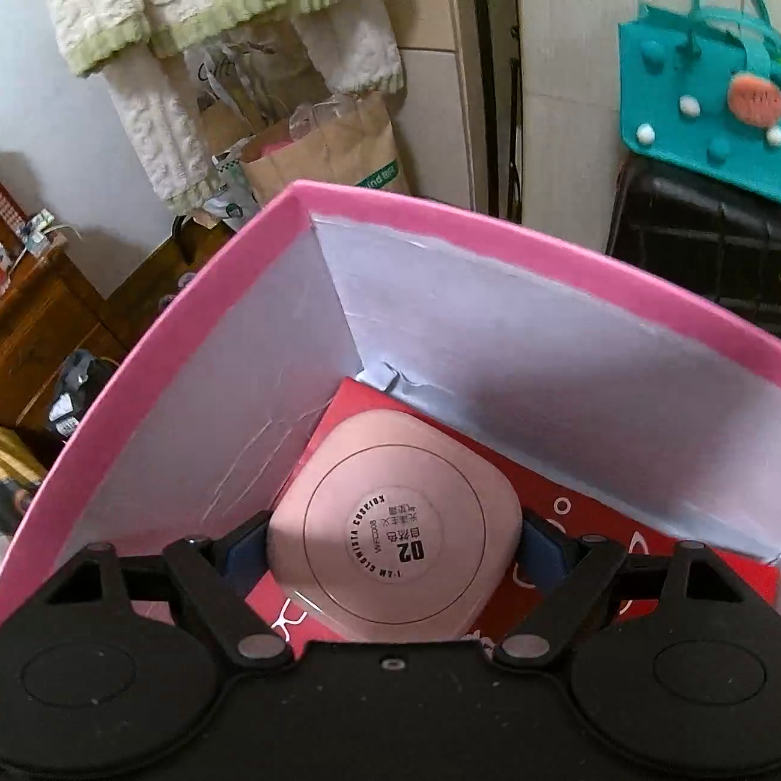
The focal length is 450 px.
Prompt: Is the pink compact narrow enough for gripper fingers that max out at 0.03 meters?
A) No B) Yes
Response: A) No

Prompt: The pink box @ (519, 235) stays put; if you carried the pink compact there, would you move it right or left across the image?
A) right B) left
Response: A) right

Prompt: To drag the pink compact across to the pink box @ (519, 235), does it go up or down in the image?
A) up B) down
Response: A) up

